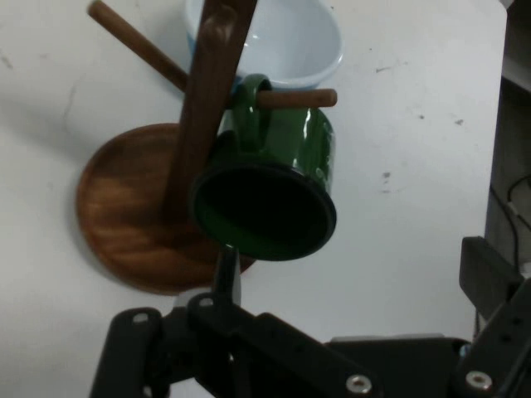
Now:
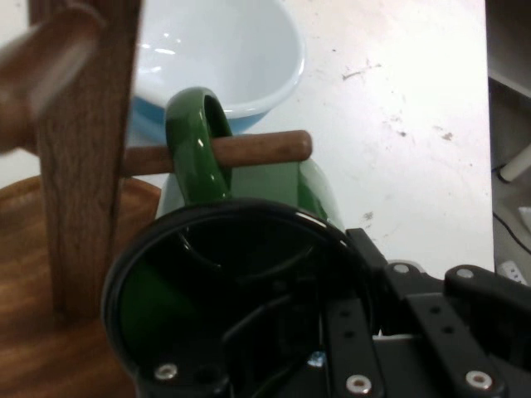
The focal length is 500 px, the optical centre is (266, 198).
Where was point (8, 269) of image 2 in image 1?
[132, 179]
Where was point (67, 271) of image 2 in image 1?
[179, 170]
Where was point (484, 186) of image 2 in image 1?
[486, 163]
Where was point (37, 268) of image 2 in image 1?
[150, 180]
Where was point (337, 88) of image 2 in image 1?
[370, 78]
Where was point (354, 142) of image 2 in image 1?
[380, 120]
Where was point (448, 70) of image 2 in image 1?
[466, 71]
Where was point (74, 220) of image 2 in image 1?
[192, 129]
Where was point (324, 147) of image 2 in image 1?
[355, 122]
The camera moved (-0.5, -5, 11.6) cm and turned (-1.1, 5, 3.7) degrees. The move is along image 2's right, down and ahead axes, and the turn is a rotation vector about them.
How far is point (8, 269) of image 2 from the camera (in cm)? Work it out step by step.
Match in image 1: (132, 179)
Lens distortion: small
Corrected for the turn = (132, 179) rotated by (1.1, -5, -3.7) degrees = (83, 179)
Shift in y = 179 − 269 = -90 px
Pixels from centre = 179 − 198 = -19 px
Depth = (focal length × move down − pixels from centre × move ahead) / shift = (500 × (-5) − (-19) × 11.6) / (-90) = (-2500 − (-220.4)) / (-90) = -2279.6 / (-90) = 25.3 cm
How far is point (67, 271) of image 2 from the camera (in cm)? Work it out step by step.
Match in image 1: (179, 170)
Lens distortion: small
Corrected for the turn = (179, 170) rotated by (1.1, -5, -3.7) degrees = (131, 167)
Shift in y = 167 − 271 = -104 px
Pixels from centre = 167 − 198 = -31 px
Depth = (focal length × move down − pixels from centre × move ahead) / shift = (500 × (-5) − (-31) × 11.6) / (-104) = (-2500 − (-359.6)) / (-104) = -2140.4 / (-104) = 20.6 cm
